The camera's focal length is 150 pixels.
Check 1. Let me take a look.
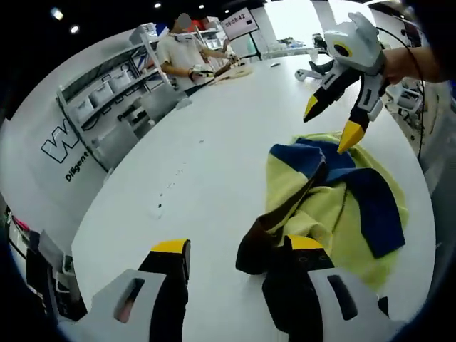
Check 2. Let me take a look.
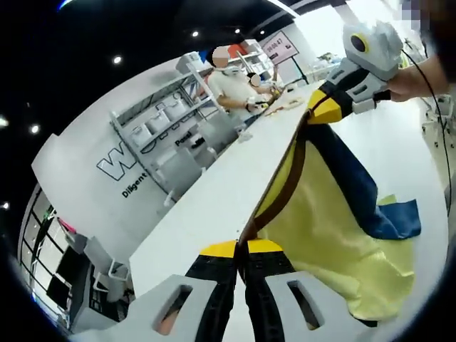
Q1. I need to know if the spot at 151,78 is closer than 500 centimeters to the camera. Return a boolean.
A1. True

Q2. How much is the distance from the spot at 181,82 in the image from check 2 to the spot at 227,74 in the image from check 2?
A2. 146.1 centimeters.

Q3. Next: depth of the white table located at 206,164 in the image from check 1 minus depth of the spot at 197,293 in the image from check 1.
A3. 19.6 centimeters.

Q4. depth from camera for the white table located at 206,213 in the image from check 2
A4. 60.7 centimeters.

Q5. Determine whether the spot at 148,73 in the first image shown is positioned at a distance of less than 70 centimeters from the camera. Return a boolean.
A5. False

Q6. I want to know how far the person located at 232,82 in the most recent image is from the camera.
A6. 126.0 centimeters.

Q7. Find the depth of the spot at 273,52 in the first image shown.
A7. 228.8 centimeters.

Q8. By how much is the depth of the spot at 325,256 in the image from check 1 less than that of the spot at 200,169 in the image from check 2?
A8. 173.6 centimeters.

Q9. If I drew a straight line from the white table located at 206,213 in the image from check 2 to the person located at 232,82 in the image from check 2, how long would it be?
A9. 121.2 centimeters.

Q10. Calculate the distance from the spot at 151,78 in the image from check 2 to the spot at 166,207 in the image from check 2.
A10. 245.3 centimeters.

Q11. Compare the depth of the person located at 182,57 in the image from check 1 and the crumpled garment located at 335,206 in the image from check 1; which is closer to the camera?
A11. The crumpled garment.

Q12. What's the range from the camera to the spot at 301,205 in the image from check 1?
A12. 18.7 centimeters.

